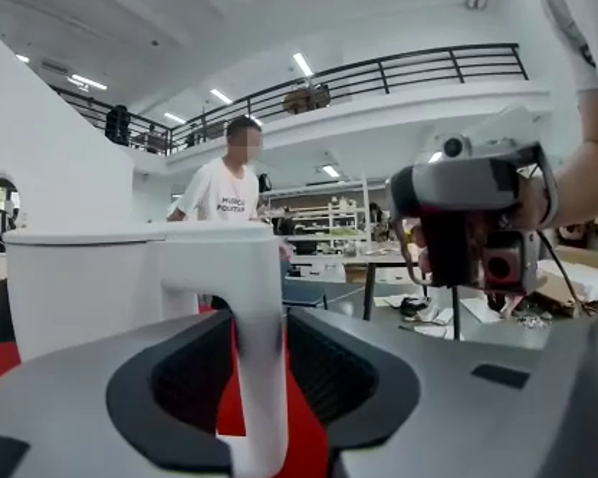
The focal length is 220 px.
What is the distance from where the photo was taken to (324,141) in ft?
11.290

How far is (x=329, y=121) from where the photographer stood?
318.6cm

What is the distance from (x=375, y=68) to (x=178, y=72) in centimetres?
429.2

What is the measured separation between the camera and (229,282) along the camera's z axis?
10.2 centimetres

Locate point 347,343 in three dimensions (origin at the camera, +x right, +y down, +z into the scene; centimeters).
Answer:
(1.9, 3.9, 7.9)

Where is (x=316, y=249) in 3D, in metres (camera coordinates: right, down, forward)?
(0.335, 0.189, 4.059)

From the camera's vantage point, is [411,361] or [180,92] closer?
[411,361]

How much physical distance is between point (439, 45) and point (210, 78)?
4.668 m

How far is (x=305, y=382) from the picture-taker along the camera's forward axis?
0.339ft

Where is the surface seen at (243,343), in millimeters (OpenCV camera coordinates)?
(-27, 55, 106)

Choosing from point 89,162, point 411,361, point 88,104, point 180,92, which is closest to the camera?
point 411,361

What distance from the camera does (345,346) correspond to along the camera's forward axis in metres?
0.077

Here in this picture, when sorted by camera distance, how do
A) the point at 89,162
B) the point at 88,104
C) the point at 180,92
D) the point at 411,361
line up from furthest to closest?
the point at 180,92 > the point at 88,104 > the point at 89,162 > the point at 411,361

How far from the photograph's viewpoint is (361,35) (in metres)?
2.936

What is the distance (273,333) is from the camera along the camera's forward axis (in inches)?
4.28

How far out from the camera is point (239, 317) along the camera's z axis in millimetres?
103

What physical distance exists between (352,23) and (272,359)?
502.0 cm

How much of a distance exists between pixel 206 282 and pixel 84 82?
676.2 cm

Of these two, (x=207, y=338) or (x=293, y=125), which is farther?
(x=293, y=125)

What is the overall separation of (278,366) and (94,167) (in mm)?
3038

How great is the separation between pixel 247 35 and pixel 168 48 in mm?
1870

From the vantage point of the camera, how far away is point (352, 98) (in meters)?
3.292

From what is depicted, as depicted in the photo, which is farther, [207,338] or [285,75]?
[285,75]
